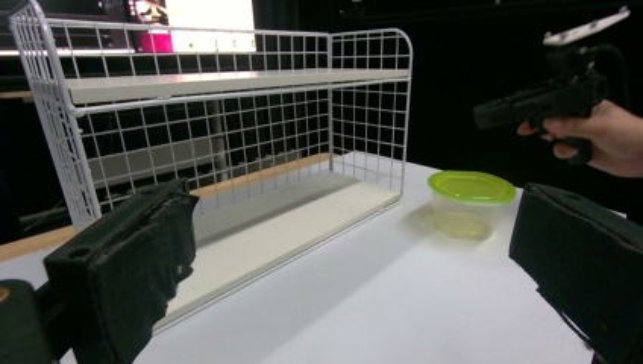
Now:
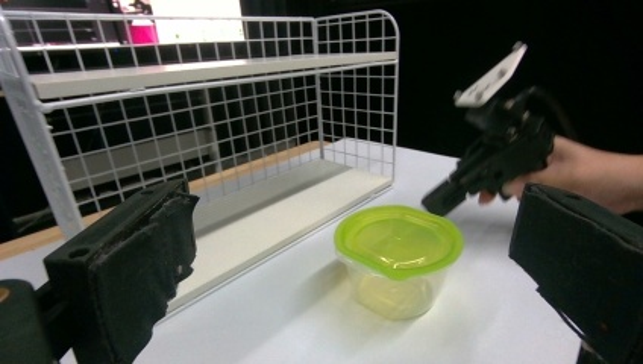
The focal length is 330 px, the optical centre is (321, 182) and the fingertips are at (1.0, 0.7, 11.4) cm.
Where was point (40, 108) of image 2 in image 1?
[73, 112]
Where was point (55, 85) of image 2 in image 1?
[88, 91]
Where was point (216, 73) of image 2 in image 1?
[234, 85]
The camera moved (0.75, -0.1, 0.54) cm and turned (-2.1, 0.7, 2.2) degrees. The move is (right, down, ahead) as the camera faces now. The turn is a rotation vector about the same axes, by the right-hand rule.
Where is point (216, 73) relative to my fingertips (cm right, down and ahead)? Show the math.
Same point in image 1: (234, 85)
Lens distortion: small
With the camera's turn undone = (234, 85) rotated by (2.1, -0.7, -2.2) degrees = (225, 75)
Disparity in x = 225 − 216 = 9 px, too small to triangulate
Estimated depth ≈ 26.6 cm
Right of the camera = (x − centre x) × depth / focal length = (216 − 321) × 26.6 / 330 = -8.5 cm
Down from the camera = (y − centre y) × depth / focal length = (73 − 182) × 26.6 / 330 = -8.8 cm
From the fingertips = (right, down, depth) − fingertips = (-8.5, -8.8, 26.6) − (1.0, 0.7, 11.4) = (-9.5, -9.5, 15.2) cm
Would closing now pinch that exact spot? no
